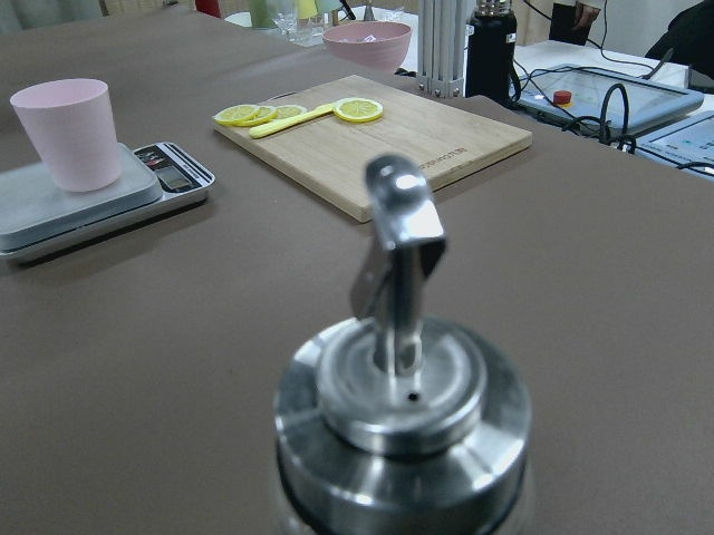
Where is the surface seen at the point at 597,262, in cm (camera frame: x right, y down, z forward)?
(18.4, -0.3, 39.8)

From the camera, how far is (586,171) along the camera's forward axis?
0.520 meters

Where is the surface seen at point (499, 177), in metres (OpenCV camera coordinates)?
(0.142, -0.089, 0.519)

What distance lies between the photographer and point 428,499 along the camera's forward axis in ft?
0.510

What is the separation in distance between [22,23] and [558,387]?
7.233ft

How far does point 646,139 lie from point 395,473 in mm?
747

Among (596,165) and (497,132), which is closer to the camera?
(596,165)

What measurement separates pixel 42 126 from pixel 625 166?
0.536 meters

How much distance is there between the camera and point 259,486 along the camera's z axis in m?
0.266

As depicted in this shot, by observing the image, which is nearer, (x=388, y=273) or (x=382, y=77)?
(x=388, y=273)

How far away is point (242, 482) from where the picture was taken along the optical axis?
0.269 meters

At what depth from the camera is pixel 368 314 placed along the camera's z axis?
0.529 feet

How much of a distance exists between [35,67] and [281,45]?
0.496 metres

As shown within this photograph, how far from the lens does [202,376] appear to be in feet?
1.082

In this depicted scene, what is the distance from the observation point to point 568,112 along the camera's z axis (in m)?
0.836

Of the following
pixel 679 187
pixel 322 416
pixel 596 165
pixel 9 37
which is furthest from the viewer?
pixel 9 37

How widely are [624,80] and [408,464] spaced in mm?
990

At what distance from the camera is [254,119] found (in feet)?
2.080

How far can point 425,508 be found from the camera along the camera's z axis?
6.10 inches

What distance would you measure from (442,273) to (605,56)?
103.2 cm

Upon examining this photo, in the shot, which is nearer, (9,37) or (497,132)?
(497,132)

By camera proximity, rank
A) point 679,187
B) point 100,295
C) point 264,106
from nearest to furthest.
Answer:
point 100,295
point 679,187
point 264,106

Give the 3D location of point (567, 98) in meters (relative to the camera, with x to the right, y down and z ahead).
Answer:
(0.343, -0.275, 0.847)
